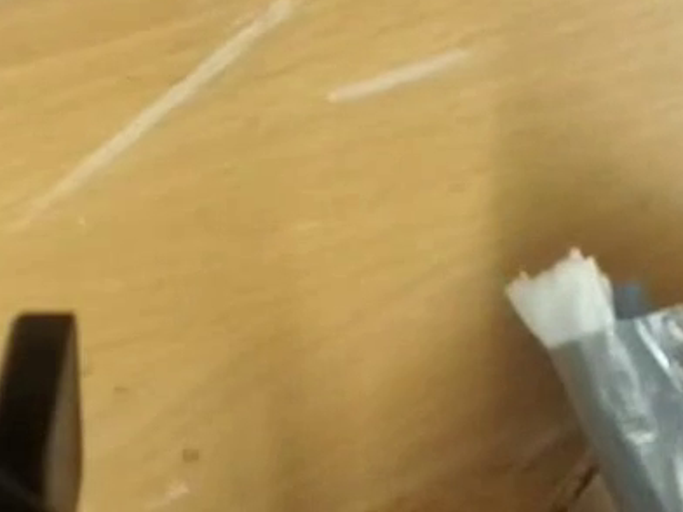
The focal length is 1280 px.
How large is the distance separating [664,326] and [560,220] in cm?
8.4

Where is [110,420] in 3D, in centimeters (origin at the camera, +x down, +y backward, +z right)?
(3.4, -26.3, -4.8)

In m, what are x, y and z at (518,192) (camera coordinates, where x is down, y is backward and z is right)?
(-0.013, -0.273, 0.037)

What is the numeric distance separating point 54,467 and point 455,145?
0.16 metres

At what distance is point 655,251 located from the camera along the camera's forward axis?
0.905ft

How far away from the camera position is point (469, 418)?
27.0 cm

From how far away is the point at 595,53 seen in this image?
0.905ft

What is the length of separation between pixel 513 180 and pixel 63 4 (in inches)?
3.97

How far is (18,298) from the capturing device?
0.860ft

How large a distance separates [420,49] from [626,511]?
11.5cm

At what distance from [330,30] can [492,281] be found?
63 mm

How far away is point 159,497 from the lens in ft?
0.86

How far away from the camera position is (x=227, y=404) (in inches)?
10.44

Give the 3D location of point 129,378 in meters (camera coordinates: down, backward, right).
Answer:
(0.026, -0.263, -0.044)

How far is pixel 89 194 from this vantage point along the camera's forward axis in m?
0.26

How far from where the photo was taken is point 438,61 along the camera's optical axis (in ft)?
0.89

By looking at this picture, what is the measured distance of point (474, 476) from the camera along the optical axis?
0.886 ft
